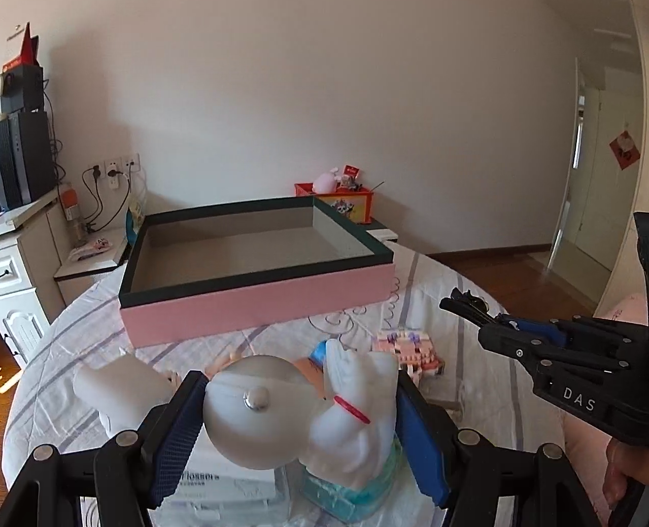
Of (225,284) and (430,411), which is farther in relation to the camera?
(225,284)

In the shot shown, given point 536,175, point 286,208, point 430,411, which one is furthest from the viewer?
point 536,175

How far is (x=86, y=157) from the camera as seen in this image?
105.2 cm

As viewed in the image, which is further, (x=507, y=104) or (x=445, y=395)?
(x=507, y=104)

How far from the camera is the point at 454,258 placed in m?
2.188

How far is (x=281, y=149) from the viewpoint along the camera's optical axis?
1416 millimetres

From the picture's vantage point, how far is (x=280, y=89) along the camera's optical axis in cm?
128.7

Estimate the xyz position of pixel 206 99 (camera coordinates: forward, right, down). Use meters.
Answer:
(1.183, -0.499, -0.743)

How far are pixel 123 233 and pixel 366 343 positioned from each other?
1.280m

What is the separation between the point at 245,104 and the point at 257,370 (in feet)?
4.693

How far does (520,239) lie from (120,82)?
10.040 ft

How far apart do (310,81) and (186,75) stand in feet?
1.881

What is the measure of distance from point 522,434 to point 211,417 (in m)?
0.235

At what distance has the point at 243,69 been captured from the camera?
1.183 metres

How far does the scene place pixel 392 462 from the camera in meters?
0.156

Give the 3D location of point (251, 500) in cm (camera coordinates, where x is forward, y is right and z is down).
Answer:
(12.0, -3.4, 11.8)

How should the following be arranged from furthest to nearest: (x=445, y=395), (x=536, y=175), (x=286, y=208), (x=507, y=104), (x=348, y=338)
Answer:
(x=536, y=175)
(x=507, y=104)
(x=286, y=208)
(x=348, y=338)
(x=445, y=395)

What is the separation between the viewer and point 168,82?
107.9 centimetres

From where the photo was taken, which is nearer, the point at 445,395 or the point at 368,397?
the point at 368,397

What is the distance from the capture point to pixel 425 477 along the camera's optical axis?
0.068 m

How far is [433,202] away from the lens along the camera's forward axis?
6.180ft

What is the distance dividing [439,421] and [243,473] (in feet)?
0.368

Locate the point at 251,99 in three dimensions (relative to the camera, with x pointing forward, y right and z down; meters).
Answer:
(1.261, -0.313, -0.757)
